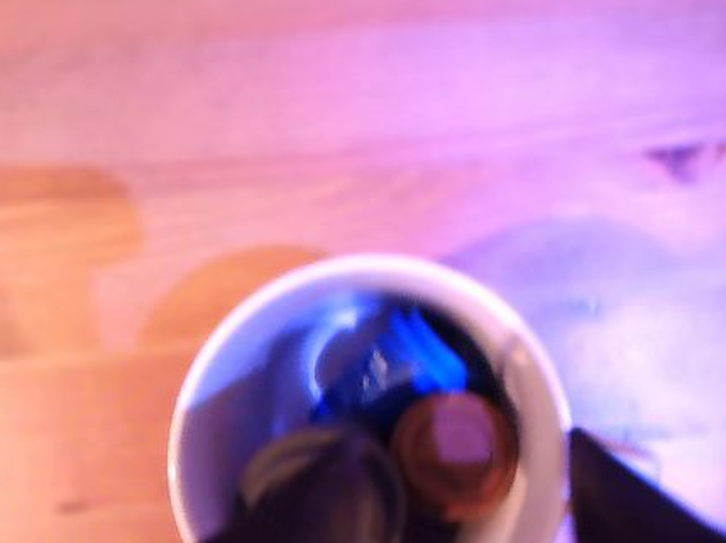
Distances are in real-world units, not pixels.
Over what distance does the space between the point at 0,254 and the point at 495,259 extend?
5.92 inches

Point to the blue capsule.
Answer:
[390,361]

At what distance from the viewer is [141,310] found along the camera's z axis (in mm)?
240

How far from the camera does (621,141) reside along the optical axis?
0.239m

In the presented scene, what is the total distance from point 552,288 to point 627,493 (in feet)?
0.466

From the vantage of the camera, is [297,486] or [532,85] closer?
[297,486]

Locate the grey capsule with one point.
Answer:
(368, 520)

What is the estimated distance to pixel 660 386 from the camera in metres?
0.233

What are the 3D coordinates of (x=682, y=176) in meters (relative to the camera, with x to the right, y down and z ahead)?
(0.102, -0.030, 0.237)

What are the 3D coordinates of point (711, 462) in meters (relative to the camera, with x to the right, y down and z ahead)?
(0.109, 0.060, 0.231)

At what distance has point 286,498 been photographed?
0.103 metres

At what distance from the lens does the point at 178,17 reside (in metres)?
0.245

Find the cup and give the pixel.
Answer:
[205,433]

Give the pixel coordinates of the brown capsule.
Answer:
(456, 454)

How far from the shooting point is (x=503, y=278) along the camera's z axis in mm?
237

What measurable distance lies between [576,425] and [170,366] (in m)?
0.127

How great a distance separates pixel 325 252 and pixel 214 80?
0.064m

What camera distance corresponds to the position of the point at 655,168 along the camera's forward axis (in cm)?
23.8

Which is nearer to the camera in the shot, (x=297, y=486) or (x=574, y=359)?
(x=297, y=486)

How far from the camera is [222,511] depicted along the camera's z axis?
0.527 ft
